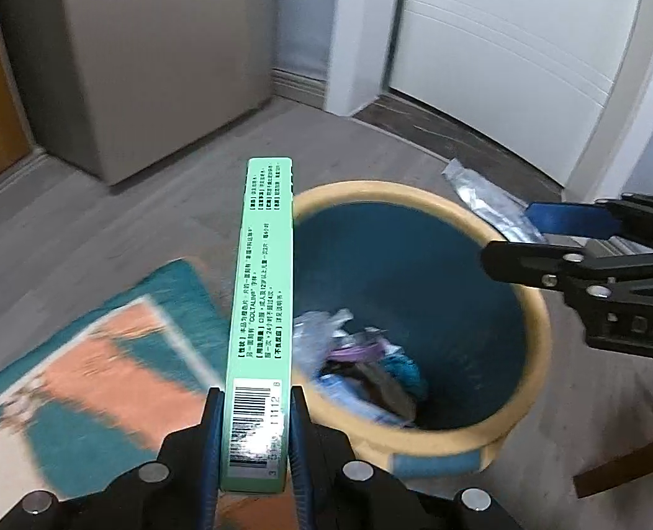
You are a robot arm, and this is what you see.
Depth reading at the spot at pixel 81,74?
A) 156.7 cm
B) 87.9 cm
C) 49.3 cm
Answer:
C) 49.3 cm
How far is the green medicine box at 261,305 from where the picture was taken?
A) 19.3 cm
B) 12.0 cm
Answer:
B) 12.0 cm
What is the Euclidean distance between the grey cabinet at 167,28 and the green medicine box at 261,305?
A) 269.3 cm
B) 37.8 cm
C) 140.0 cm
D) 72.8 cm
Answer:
D) 72.8 cm
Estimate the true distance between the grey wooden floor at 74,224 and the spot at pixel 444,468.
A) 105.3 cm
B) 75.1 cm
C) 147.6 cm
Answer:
B) 75.1 cm
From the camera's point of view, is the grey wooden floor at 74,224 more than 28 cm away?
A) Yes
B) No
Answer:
A) Yes
